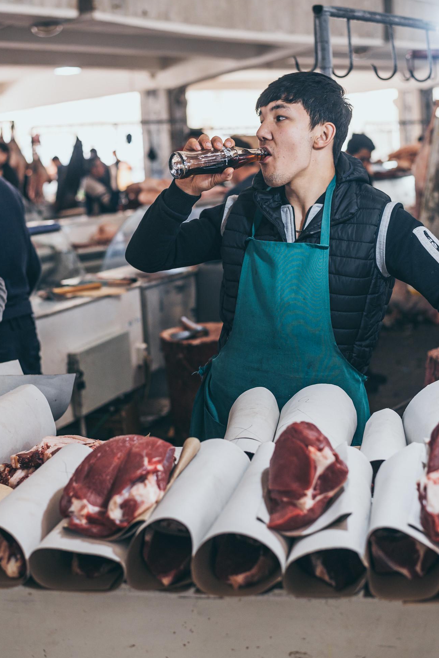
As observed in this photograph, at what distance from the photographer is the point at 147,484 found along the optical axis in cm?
131

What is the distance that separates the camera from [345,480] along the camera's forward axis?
126 centimetres

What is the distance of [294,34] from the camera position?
352 inches

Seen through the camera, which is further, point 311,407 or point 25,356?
point 25,356

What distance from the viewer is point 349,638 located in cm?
120

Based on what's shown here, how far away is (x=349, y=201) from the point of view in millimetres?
2010

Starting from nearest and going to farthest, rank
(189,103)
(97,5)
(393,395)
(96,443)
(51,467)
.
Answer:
(51,467) → (96,443) → (393,395) → (97,5) → (189,103)

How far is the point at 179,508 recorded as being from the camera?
3.97ft

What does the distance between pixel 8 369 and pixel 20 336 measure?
117 cm

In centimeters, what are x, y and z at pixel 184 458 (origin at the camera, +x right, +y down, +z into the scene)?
(-7, 27, 144)

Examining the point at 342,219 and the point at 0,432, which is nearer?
the point at 0,432

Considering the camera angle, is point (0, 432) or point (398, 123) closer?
point (0, 432)

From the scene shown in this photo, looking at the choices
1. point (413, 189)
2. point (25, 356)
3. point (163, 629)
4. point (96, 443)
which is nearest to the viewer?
point (163, 629)

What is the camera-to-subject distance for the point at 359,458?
1368 mm

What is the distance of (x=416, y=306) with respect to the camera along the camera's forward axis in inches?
316

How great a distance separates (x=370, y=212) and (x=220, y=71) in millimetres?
8842

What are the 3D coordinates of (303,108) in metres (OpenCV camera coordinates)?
(0.24, -0.63, 1.96)

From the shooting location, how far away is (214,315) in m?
5.75

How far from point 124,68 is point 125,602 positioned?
387 inches

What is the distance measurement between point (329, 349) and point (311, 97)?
2.38ft

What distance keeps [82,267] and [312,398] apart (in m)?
4.07

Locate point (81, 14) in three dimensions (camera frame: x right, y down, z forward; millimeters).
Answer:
(-1371, -3117, 6847)

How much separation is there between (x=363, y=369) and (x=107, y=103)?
1806 centimetres
